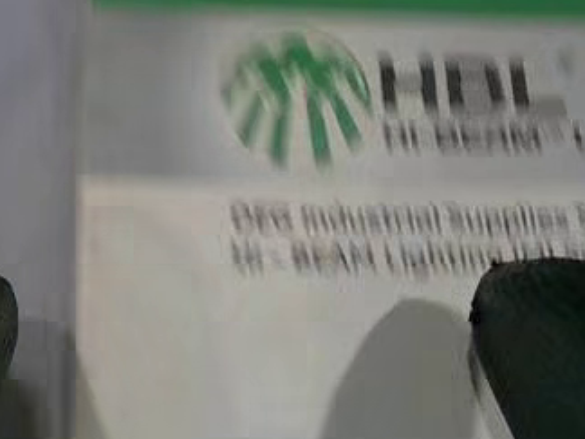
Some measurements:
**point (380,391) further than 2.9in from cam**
Yes.

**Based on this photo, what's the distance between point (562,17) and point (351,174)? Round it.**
2in.

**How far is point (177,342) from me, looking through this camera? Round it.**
4in.

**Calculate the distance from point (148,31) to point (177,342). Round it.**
2in.

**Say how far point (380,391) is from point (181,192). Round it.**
2in.

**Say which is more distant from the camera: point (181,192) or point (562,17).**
Point (562,17).

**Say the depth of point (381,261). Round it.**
5in.

